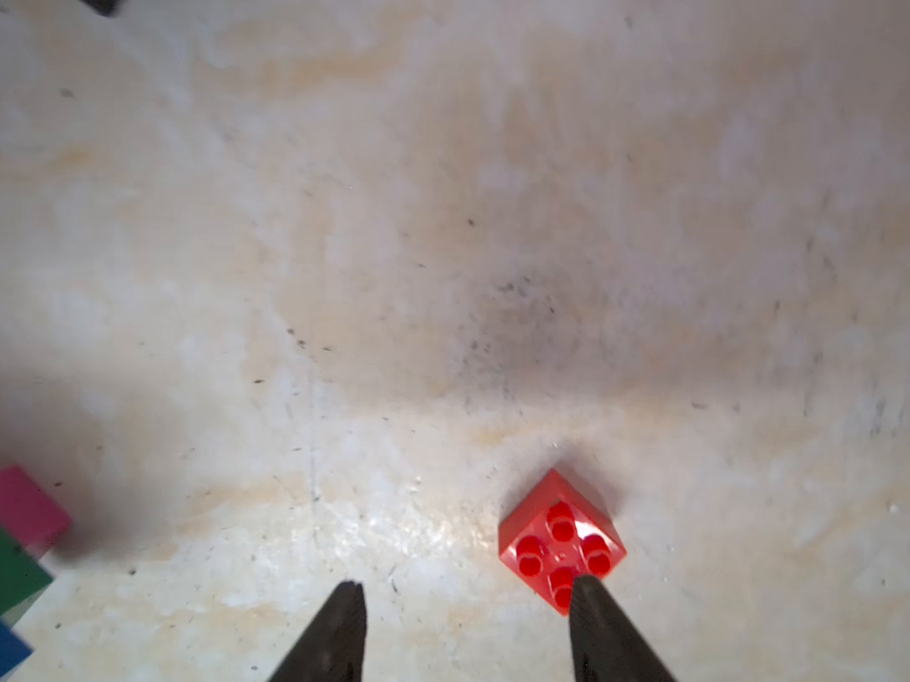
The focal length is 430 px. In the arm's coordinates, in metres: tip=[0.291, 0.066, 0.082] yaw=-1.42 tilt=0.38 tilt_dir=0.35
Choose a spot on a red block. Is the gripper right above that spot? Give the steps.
Red block: at (557, 542)
Going straight down, the gripper lands at: (477, 496)
Gap right in the image ≈ 0.028 m
Gap up in the image ≈ -0.006 m
Image right, in the arm's axes = (cos(yaw), sin(yaw)) = (cos(-1.42), sin(-1.42)) = (0.150, -0.989)
Image up, in the arm's axes = (-sin(yaw), cos(yaw)) = (0.989, 0.150)
Move = gap right · image right + gap up · image up = 0.028 · (0.150, -0.989) + (-0.006) · (0.989, 0.150) = (-0.002, -0.029) m
Target = tip + move = (0.291, 0.066) + (-0.002, -0.029) = (0.289, 0.037) m
Distance to move = √((-0.002)² + (-0.029)²) = 0.029 m
Lined up (within 0.02 m)? 0.029 ≥ 0.02, so no
